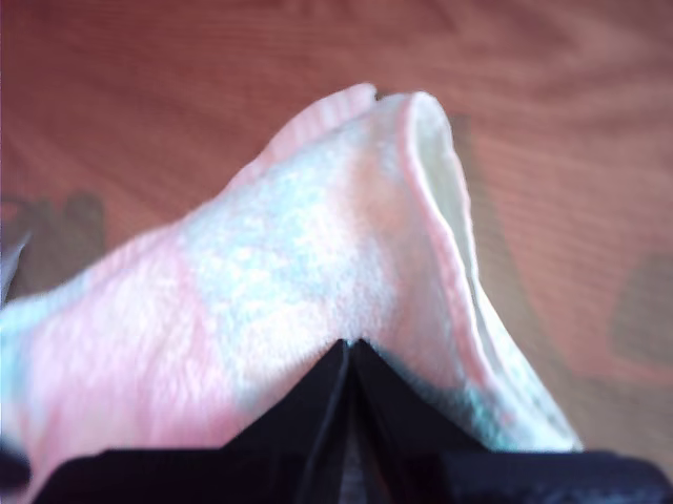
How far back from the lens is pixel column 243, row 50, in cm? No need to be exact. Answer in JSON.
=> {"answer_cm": 19}
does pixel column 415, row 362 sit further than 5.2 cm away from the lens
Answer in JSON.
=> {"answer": true}
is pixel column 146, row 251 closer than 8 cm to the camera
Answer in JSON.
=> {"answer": false}
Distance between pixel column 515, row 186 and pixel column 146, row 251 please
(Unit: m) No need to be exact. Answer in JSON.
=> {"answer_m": 0.13}
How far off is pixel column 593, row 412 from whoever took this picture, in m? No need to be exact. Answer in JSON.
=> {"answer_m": 0.11}
